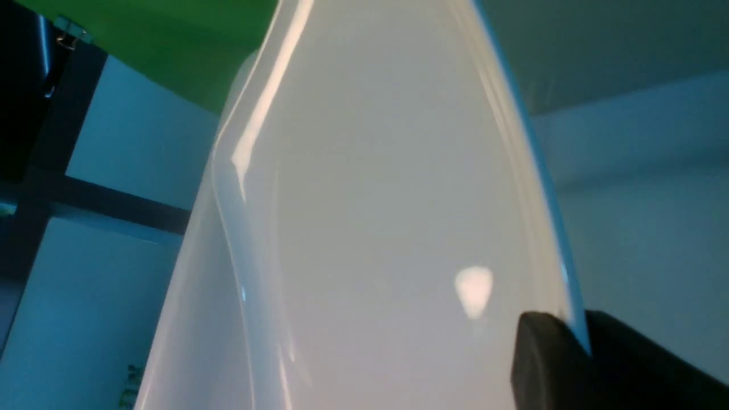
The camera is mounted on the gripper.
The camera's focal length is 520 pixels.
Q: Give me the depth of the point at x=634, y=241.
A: 28.6 centimetres
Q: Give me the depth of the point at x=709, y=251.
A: 25.7 centimetres
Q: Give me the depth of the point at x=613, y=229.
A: 29.6 centimetres
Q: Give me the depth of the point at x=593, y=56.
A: 33.6 centimetres
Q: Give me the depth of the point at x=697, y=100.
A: 28.5 centimetres
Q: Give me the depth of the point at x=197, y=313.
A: 39.4 centimetres
